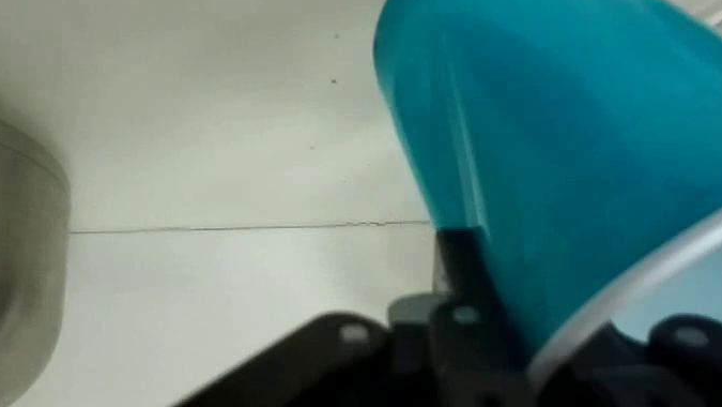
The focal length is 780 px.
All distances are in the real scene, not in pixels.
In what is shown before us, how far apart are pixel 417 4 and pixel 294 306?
34.2 cm

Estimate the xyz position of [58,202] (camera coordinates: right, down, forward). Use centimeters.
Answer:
(-15.7, 0.0, 39.9)

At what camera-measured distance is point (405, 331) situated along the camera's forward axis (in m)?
0.13

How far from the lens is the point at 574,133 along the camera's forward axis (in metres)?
0.13

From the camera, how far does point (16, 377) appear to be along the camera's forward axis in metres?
0.36

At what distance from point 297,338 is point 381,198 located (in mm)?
376

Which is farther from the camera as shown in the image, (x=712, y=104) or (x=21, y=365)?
(x=21, y=365)

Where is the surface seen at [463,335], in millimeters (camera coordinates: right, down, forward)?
(16, 21, 123)

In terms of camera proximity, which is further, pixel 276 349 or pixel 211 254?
pixel 211 254

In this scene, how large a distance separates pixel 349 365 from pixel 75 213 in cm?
40.4

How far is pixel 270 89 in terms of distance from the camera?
1.236ft

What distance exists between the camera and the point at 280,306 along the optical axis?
0.50 meters

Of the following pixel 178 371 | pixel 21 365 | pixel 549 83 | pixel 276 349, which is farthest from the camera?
pixel 178 371

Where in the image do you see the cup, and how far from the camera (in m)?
[565, 87], 0.141 m

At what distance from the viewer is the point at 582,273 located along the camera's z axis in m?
0.12

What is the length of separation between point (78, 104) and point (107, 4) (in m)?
0.08

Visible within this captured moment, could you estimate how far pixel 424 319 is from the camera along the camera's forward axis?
0.444 ft

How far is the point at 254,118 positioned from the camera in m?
0.40
